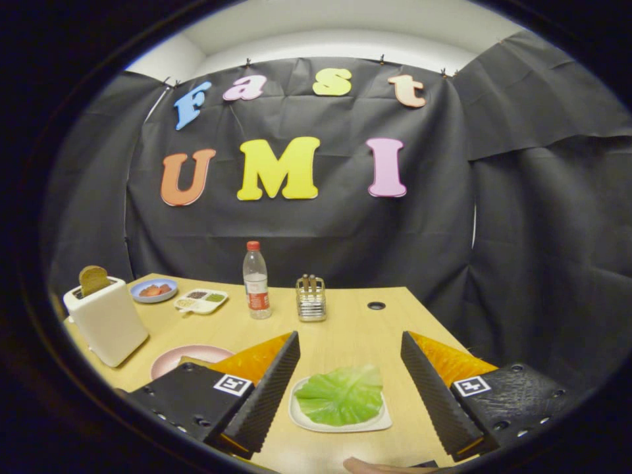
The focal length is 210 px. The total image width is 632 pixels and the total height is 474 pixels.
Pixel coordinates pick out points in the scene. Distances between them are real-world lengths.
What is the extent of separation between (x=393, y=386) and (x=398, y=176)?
2.820 ft

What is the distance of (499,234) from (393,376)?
0.715 meters

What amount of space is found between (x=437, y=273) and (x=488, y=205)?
0.432 metres

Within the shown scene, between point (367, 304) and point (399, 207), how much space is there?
0.503 m

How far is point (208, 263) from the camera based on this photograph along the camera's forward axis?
891 mm

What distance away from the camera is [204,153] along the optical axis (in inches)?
33.93

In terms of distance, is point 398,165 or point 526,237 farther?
point 398,165

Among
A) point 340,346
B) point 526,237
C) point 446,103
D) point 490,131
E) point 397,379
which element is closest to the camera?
point 397,379

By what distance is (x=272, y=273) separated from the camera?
90.4 cm

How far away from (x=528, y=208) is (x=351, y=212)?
709 mm

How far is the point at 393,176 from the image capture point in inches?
32.68

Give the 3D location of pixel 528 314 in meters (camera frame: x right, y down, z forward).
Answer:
(0.704, 0.314, 0.391)

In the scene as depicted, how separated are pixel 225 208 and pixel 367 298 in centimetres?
72.8

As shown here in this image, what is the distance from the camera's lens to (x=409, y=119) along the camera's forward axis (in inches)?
30.21

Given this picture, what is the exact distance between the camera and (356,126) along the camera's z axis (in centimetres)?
82.3

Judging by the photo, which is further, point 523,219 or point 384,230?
point 384,230

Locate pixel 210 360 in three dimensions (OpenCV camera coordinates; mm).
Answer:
(-225, 265, 302)

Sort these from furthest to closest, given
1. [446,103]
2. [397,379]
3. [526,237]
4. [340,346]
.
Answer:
[446,103], [526,237], [340,346], [397,379]

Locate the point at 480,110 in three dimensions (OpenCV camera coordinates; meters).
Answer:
(0.684, -0.678, 0.558)

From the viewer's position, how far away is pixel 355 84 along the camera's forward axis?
30.81 inches

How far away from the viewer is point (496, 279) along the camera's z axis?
0.592m

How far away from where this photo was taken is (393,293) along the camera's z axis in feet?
2.242
